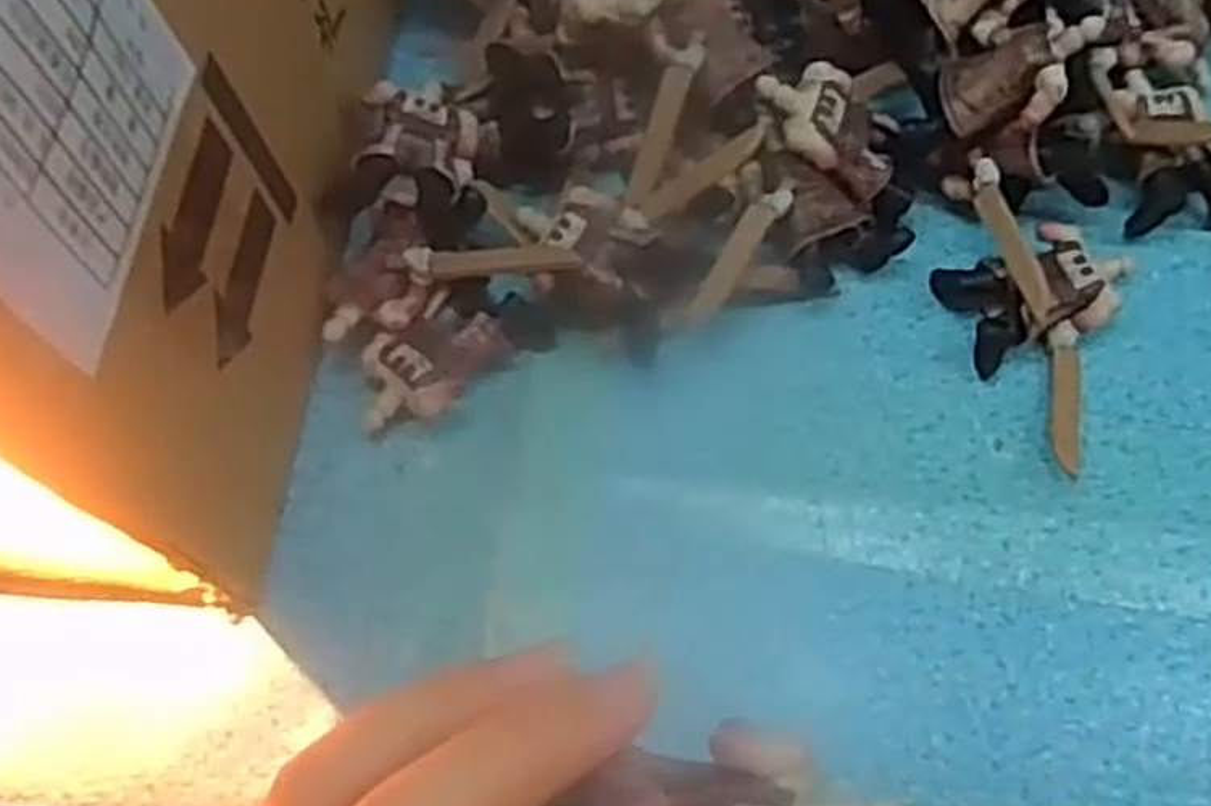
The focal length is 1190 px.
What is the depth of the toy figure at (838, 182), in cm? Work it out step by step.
Edges: (816, 61), (868, 274)
Physical size ≈ 6.9 cm
Apparent size = sqrt((868 - 816)^2 + (274 - 61)^2) = 219 px
Distance = focal length * physical size / apparent size = 1190 * 6.9 / 219 = 37.5 cm
